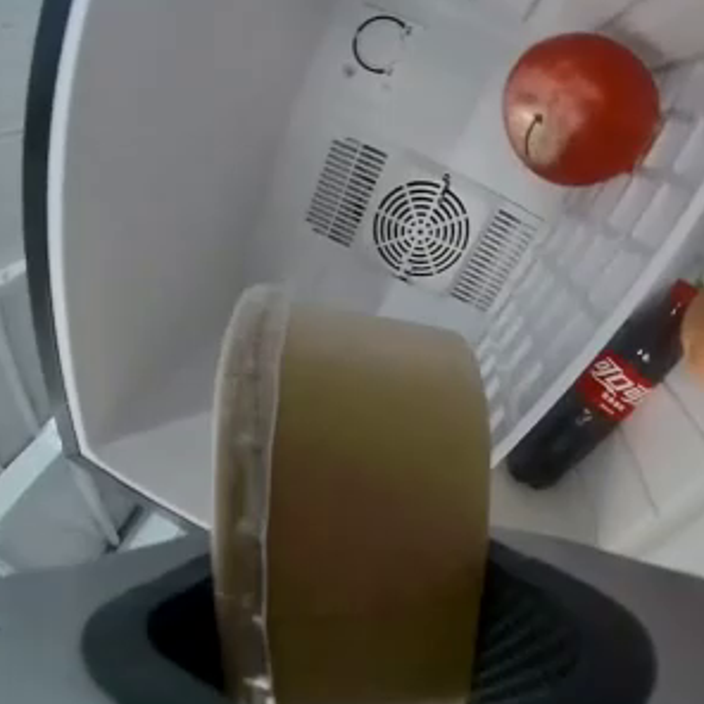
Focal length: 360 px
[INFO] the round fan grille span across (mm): 79
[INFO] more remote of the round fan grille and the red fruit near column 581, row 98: round fan grille
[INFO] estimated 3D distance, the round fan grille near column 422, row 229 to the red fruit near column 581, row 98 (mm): 166
